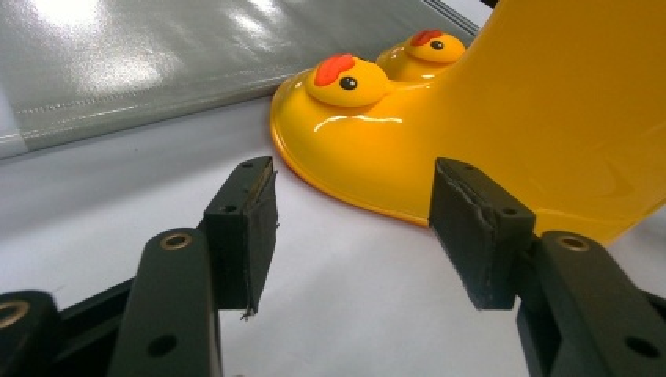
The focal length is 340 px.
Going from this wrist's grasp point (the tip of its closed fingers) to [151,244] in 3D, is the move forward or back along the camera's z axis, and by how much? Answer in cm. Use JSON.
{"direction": "back", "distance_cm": 3.6}

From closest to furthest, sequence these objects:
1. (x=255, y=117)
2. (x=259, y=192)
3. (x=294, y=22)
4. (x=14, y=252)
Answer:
(x=259, y=192) < (x=14, y=252) < (x=255, y=117) < (x=294, y=22)

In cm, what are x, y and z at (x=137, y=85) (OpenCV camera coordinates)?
(-11.7, -6.2, 20.2)

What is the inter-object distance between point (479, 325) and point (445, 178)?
105 millimetres

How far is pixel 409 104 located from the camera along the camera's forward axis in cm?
17.6

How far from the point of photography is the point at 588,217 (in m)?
0.17

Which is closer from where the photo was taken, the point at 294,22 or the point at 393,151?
the point at 393,151

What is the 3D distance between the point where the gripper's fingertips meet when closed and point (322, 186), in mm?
83

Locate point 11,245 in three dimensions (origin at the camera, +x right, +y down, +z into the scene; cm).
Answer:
(-12.5, 2.2, 13.1)

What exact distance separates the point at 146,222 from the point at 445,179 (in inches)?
5.10

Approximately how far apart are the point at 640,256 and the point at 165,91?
0.34m

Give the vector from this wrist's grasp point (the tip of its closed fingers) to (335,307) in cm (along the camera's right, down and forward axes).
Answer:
(-0.4, 5.8, 4.5)

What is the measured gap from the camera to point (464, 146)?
0.17m

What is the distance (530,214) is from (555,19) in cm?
10.6

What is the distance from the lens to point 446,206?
0.325 feet

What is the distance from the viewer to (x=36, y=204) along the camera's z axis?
5.67 inches

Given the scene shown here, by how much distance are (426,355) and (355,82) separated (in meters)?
0.14

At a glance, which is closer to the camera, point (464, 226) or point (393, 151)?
point (464, 226)

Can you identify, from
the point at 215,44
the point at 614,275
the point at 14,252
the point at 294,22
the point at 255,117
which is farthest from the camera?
the point at 294,22

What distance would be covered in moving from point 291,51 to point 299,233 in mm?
169

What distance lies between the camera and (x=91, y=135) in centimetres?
17.4

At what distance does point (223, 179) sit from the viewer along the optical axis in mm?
180

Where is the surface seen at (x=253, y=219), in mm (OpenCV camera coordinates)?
(-19, 7, 80)

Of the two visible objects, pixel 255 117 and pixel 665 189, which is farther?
pixel 255 117

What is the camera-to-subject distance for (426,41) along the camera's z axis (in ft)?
0.78

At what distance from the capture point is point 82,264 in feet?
0.44

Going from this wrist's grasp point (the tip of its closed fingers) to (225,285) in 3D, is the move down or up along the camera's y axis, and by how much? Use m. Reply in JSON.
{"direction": "down", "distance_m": 0.027}
